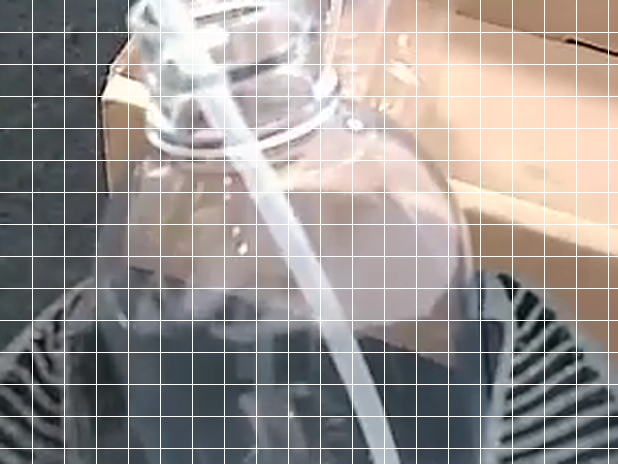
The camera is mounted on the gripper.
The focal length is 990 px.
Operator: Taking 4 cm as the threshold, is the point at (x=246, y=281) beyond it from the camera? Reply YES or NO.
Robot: YES
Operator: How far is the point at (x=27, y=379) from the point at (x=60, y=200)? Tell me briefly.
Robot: roughly 15.2 cm
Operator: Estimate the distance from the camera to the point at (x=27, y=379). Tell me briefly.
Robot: 11.5 cm.
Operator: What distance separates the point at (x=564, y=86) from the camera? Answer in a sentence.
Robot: It's 31.5 cm away.
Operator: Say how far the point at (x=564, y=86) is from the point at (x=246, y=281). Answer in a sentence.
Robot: The distance is about 23.1 cm.
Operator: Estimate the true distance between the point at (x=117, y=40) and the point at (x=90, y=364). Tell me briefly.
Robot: approx 20.3 cm
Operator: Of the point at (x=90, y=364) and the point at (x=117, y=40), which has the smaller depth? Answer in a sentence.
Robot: It's the point at (x=90, y=364).
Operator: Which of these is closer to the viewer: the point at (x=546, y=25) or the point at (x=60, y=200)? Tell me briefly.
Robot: Should be the point at (x=60, y=200).
